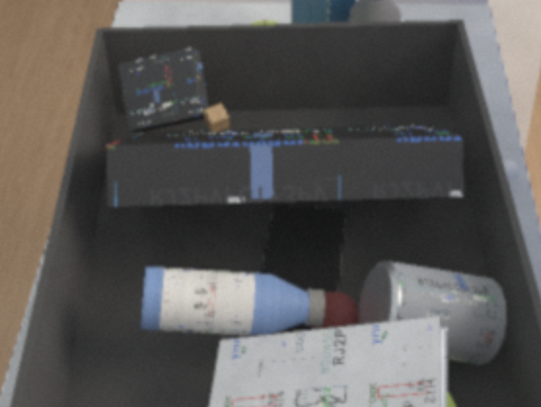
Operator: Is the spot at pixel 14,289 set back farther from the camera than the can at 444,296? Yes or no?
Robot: yes
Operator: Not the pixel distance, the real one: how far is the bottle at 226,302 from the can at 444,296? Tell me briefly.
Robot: About 18.0 cm.
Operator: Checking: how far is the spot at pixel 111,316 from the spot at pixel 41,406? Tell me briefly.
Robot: That's roughly 15.1 cm.
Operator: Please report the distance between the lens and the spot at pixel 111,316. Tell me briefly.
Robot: The camera is 91.5 cm from the spot at pixel 111,316.
